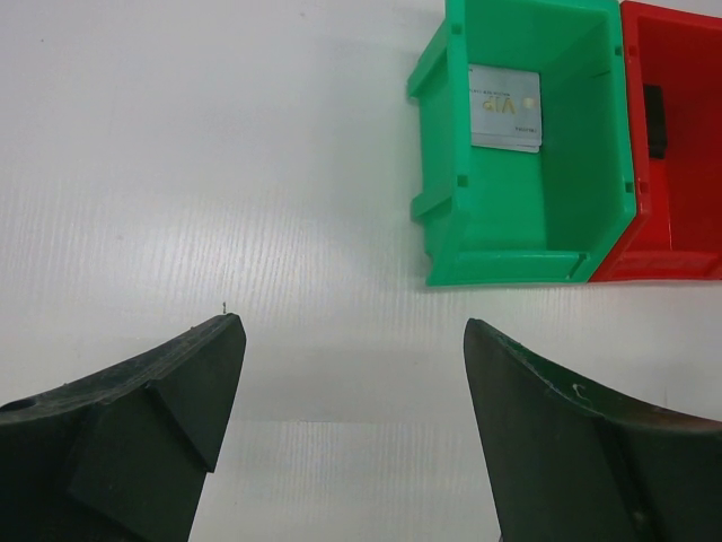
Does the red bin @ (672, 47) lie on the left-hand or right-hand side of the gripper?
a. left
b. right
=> b
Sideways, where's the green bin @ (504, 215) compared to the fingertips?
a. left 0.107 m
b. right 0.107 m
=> b
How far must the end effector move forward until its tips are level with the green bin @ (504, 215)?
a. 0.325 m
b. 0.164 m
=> b
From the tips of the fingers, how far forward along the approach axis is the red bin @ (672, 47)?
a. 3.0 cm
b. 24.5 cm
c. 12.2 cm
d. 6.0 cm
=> b
